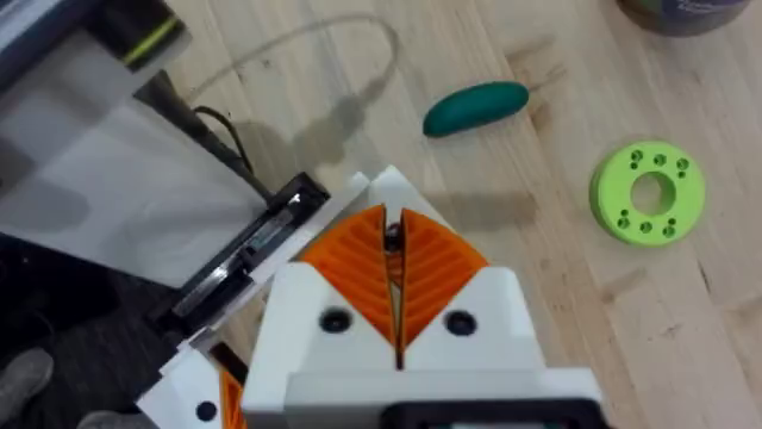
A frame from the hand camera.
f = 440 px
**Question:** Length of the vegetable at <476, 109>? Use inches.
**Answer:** 3.6 inches

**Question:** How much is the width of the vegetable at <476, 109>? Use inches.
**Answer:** 1.3 inches

